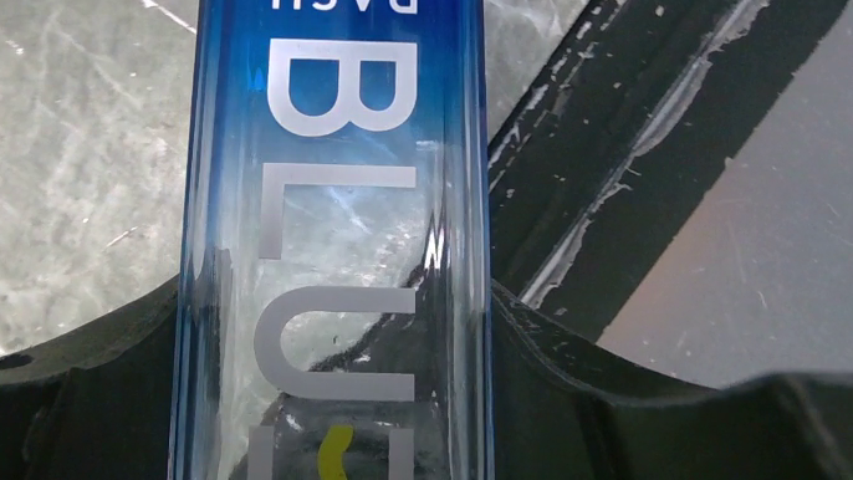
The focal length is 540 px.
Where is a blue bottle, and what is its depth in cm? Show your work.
Location: (332, 384)
Endpoints: (187, 203), (484, 203)
Apparent span = 484 - 187 = 297 px
Physical span ≈ 5.8 cm
Distance from the camera = focal length × physical span / apparent span = 540 × 5.8 / 297 = 10.5 cm
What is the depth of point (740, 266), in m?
0.310
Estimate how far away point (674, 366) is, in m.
0.320
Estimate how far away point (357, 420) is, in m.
0.097
